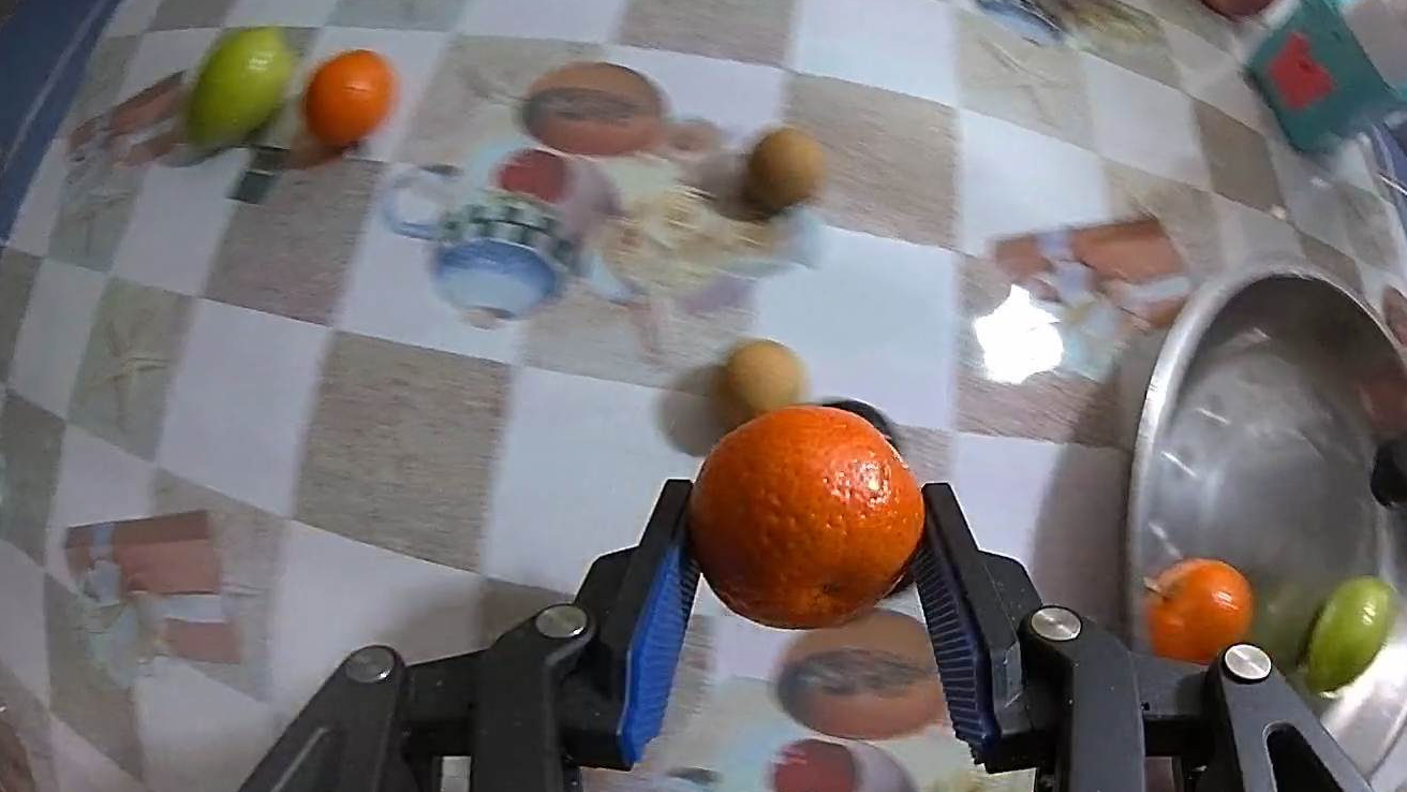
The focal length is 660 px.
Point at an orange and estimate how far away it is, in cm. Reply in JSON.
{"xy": [802, 510], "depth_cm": 9.4}
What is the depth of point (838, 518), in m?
0.094
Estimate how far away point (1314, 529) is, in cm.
21.4
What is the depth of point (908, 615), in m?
0.177
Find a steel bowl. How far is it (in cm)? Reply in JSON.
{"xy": [1279, 384], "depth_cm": 23.3}
